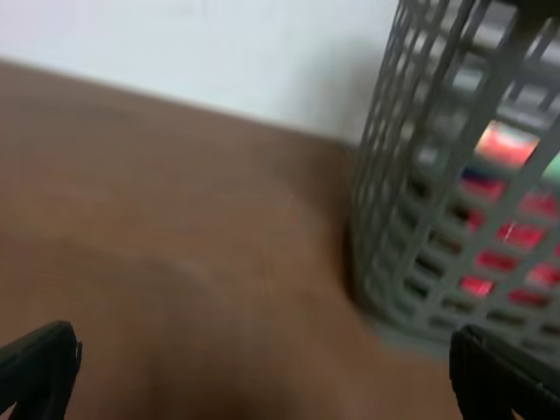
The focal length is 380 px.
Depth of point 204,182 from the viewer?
44.3 centimetres
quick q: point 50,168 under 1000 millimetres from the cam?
yes
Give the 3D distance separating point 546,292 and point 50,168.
45.1 centimetres
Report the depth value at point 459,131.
20.0 centimetres
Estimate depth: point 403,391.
28.7 centimetres
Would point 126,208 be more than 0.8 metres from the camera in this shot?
no
